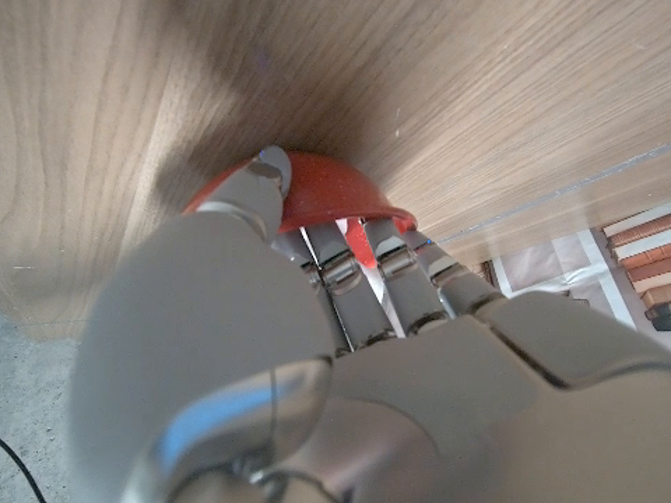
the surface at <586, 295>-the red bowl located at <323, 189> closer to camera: red bowl located at <323, 189>
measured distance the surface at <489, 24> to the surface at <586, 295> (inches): 21.3
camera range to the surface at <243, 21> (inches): 4.0
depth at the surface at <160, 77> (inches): 4.4
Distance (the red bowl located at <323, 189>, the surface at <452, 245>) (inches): 13.6
